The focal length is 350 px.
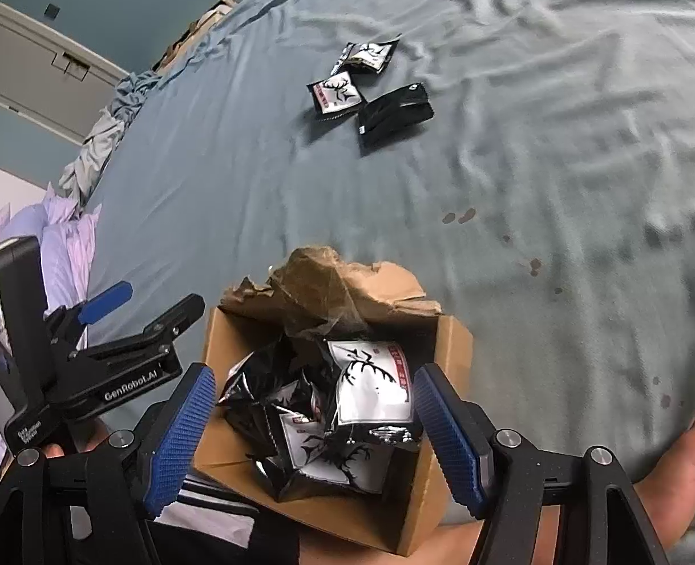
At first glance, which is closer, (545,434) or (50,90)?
(545,434)

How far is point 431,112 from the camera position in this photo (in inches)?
10.85

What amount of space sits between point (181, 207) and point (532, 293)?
1.588 ft

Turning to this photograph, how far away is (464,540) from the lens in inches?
6.81

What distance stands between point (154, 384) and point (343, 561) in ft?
0.532

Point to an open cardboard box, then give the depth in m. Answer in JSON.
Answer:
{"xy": [223, 347], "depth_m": 0.256}

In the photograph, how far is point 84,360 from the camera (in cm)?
16.3

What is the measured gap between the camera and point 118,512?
47 mm

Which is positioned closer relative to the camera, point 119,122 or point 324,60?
point 324,60

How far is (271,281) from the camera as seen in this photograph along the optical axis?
0.700 ft

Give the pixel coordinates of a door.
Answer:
(24, 62)

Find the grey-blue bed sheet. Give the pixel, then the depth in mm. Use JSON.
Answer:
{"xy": [543, 148], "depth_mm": 221}

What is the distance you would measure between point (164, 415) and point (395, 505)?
188 mm

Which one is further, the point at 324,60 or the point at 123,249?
the point at 123,249

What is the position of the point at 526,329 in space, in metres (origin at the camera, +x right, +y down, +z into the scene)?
(0.117, 0.030, 0.207)

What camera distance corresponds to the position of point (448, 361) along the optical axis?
16.2 cm

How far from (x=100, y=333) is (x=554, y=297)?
2.328 feet

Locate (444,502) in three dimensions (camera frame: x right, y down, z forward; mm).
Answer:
(63, 137, 184)

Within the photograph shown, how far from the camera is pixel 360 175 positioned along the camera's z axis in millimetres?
313

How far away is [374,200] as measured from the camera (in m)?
0.297
